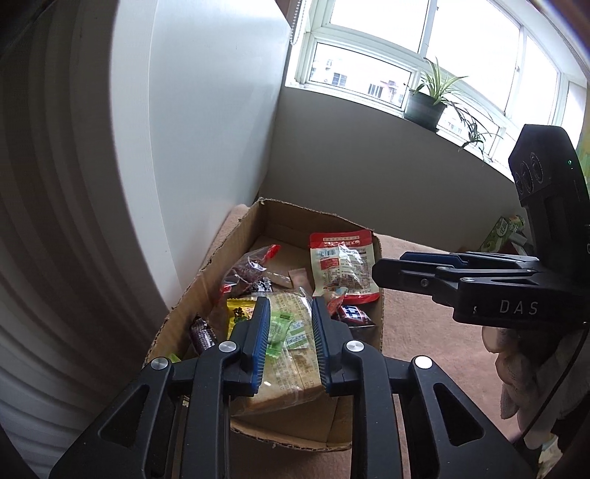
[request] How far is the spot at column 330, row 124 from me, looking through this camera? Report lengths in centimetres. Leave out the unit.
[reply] 63.0
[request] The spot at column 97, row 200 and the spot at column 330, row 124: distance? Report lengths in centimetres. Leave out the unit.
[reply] 67.7
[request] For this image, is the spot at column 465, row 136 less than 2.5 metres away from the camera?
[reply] yes
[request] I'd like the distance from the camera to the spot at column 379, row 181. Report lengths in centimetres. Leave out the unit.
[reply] 73.8
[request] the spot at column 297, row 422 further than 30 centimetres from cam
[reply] no
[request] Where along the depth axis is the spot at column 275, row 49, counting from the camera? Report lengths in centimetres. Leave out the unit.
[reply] 36.1
